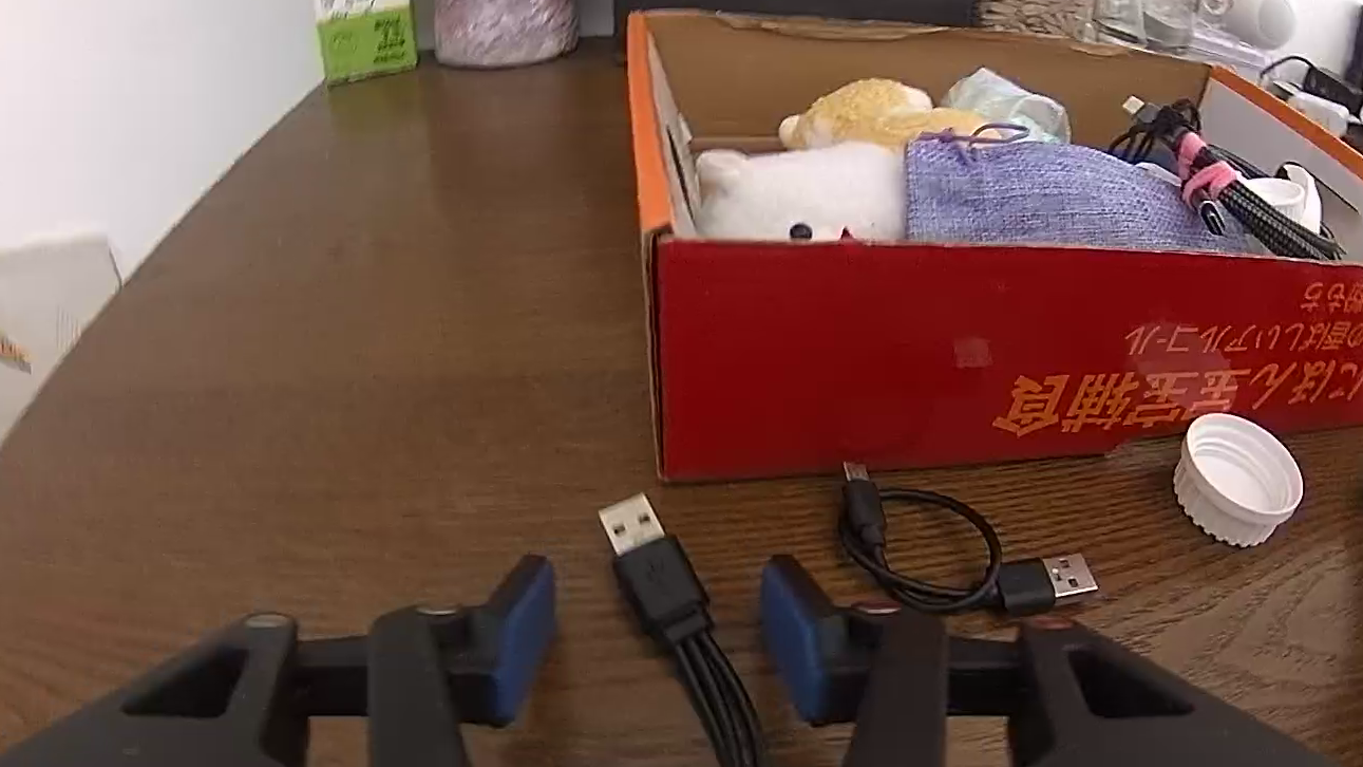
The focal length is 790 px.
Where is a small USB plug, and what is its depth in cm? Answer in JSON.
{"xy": [1032, 584], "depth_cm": 16.7}
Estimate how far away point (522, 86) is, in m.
0.490
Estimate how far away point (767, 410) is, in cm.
18.6
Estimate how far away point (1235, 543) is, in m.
0.176
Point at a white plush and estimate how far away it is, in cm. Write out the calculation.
Pixel: (850, 188)
Opposite edges: (700, 193), (904, 190)
Apparent span = sqrt((904 - 700)^2 + (193 - 190)^2) = 204 px
Actual span ≈ 6.6 cm
Depth = focal length * actual span / apparent span = 790 * 6.6 / 204 = 25.6 cm
